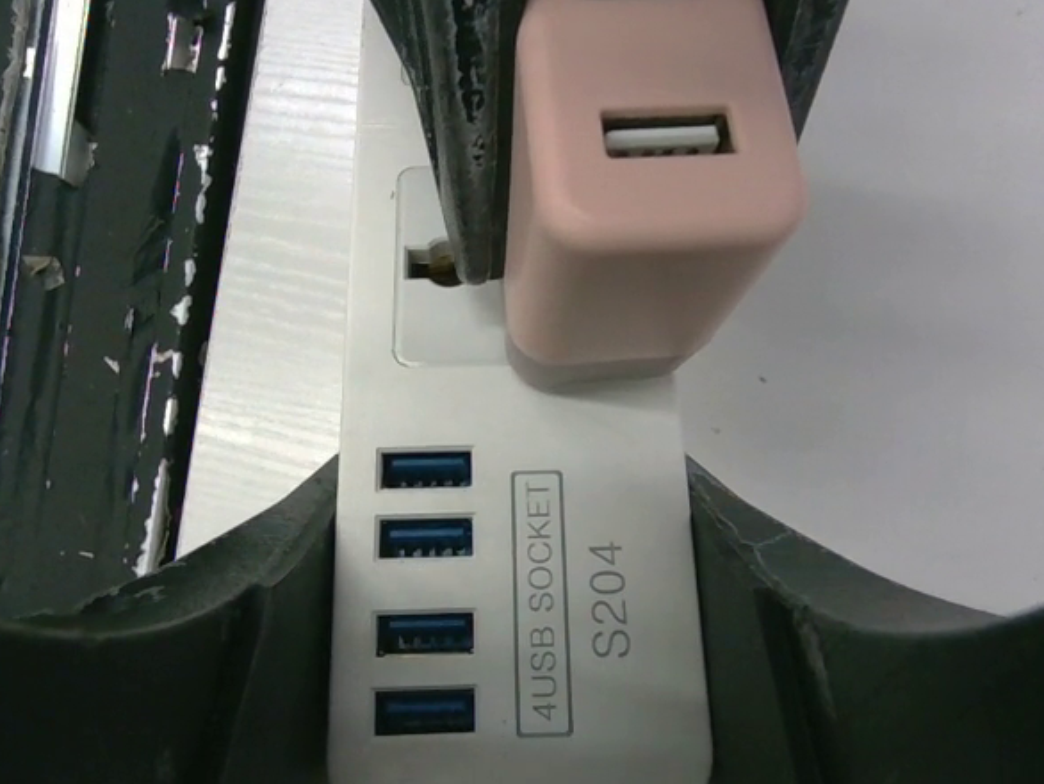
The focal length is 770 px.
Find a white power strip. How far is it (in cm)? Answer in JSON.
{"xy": [517, 647], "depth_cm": 9.9}
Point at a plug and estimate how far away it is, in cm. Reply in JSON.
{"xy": [660, 198], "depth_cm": 7.0}
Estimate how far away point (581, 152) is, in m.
0.071
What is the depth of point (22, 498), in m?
0.248
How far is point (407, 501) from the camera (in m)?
0.105
